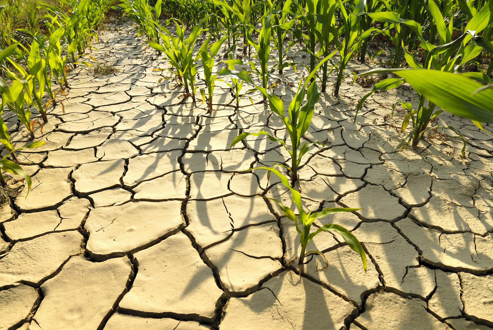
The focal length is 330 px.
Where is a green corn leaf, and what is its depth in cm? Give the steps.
Location: (346, 238)
Opposite edges: (311, 215), (366, 253)
Size in pixels = √((366 - 311)² + (253 - 215)²) = 67 px
True size ≈ 20.6 cm
Distance from the camera = focal length × true size / size in pixels = 330 × 20.6 / 67 = 101.5 cm
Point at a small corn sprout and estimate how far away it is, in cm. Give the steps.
Location: (308, 221)
Opposite edges: (249, 169), (366, 266)
Size in pixels = √((366 - 249)² + (266 - 169)²) = 152 px
True size ≈ 50.7 cm
Distance from the camera = focal length × true size / size in pixels = 330 × 50.7 / 152 = 110.1 cm
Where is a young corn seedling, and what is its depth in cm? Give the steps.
Location: (292, 120)
Opposite edges: (244, 71), (297, 178)
Size in pixels = √((297 - 244)² + (178 - 71)²) = 119 px
True size ≈ 50.9 cm
Distance from the camera = focal length × true size / size in pixels = 330 × 50.9 / 119 = 141.2 cm
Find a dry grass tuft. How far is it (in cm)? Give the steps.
Location: (102, 69)
Opposite edges: (88, 70), (119, 69)
Size in pixels = √((119 - 88)² + (70 - 69)²) = 31 px
True size ≈ 29.1 cm
Distance from the camera = focal length × true size / size in pixels = 330 × 29.1 / 31 = 309.8 cm
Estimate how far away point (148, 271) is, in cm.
116.8
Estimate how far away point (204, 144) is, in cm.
189.0
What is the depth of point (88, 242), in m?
1.275
